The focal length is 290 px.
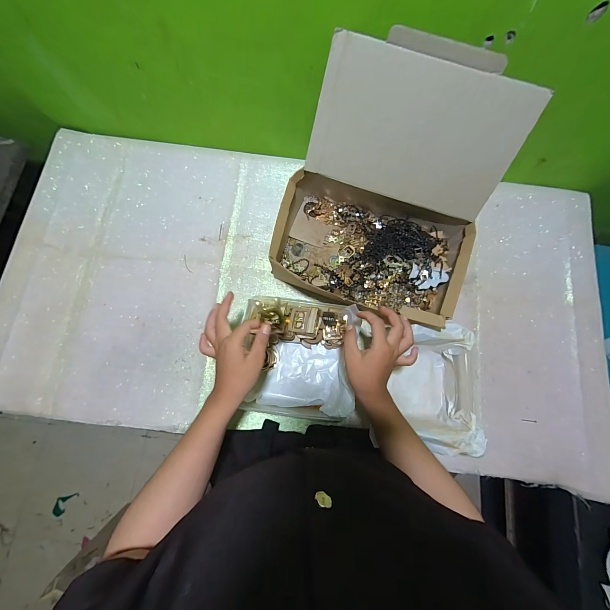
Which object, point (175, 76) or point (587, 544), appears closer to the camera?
point (175, 76)

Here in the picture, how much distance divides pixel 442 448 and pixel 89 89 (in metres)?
0.906

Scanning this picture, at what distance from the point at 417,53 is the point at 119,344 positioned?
681 mm

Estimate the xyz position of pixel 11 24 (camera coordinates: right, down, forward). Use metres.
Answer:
(-0.461, -0.440, 0.448)

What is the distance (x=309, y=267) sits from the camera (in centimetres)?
57.9

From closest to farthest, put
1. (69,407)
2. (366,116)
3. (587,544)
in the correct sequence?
(366,116)
(69,407)
(587,544)

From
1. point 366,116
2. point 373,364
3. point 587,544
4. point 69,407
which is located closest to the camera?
point 373,364

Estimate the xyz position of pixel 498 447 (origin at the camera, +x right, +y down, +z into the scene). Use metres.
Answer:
(0.355, 0.262, 0.525)

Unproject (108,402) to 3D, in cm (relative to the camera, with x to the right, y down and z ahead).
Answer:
(-35.9, 17.9, 52.3)

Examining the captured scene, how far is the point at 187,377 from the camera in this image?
53.9 cm

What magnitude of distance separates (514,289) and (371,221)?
32.0cm

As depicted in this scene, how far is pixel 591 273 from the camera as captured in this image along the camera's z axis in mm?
575

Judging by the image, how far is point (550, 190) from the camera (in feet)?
2.001

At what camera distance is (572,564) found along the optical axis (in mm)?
579

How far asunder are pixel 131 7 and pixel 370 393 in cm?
63.1

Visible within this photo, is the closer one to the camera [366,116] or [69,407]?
[366,116]

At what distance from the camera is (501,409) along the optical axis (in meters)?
0.540

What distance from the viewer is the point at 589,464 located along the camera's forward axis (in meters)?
0.508

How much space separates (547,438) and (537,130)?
1.860ft

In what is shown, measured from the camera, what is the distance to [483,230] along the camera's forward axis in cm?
61.5

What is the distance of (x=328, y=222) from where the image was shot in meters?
0.602

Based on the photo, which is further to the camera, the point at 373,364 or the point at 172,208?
the point at 172,208

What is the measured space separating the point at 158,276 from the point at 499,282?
695mm
